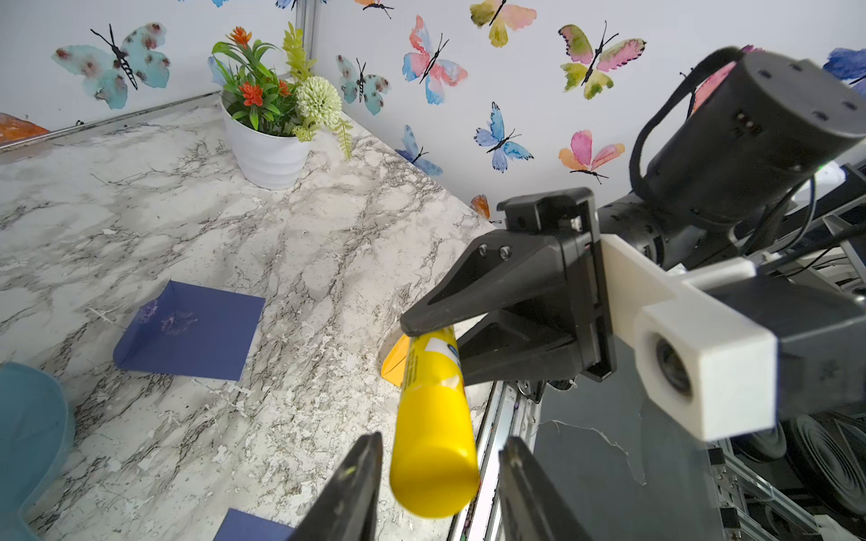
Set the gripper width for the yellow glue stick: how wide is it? About 2.4 centimetres
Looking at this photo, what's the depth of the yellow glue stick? About 8.4 centimetres
